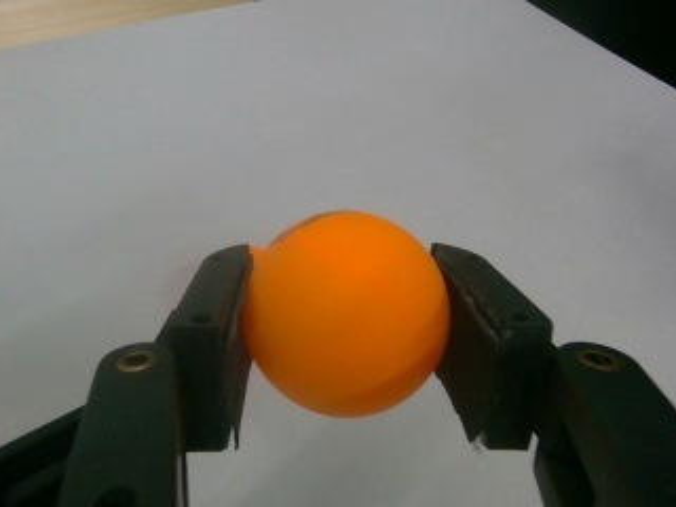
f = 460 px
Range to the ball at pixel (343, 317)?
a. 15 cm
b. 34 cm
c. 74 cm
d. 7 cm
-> d. 7 cm
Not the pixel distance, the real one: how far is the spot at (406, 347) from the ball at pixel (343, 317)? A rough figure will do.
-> 1 cm
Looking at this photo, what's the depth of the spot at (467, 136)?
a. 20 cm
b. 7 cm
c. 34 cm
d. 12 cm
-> c. 34 cm
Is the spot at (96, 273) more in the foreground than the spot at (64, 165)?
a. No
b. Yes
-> b. Yes
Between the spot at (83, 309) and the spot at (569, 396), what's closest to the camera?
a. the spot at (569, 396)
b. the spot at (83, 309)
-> a. the spot at (569, 396)
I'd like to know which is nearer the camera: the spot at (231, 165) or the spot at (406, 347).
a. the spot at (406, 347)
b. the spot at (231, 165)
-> a. the spot at (406, 347)
